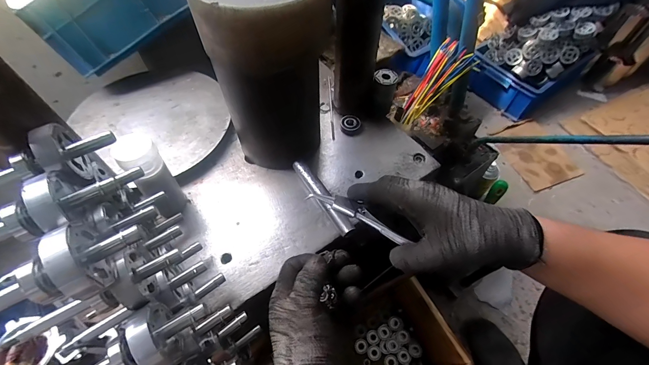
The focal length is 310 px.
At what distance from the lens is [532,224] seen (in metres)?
0.28

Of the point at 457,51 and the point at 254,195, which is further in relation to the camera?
the point at 457,51

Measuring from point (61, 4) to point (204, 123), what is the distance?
264 mm

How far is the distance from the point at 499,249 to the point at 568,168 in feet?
3.39

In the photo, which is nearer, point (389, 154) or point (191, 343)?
point (191, 343)

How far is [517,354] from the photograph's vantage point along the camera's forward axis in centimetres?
69.0

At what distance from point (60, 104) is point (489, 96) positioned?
1.39 meters

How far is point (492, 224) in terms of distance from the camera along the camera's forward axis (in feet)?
0.92

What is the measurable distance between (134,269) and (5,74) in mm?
181

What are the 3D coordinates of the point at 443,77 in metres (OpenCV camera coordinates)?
(0.209, -0.184, 0.544)

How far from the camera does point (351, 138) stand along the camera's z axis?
51.7 cm

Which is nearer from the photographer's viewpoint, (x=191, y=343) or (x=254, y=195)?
(x=191, y=343)

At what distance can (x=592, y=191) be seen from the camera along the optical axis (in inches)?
38.88

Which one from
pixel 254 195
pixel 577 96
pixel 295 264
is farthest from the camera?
pixel 577 96

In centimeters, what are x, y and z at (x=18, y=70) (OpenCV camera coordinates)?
(-69.9, -25.7, 70.7)

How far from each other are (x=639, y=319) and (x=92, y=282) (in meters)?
0.45

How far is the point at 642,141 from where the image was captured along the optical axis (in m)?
0.36

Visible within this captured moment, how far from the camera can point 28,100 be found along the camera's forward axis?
259mm

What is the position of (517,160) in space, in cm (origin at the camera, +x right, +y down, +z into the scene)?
(65.5, -7.3, 105.0)

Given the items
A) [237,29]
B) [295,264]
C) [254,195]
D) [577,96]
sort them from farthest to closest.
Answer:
[577,96] > [254,195] > [295,264] > [237,29]

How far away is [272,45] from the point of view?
0.988 feet

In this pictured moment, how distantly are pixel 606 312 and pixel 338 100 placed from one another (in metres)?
0.44

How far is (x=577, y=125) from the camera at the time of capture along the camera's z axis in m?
1.12
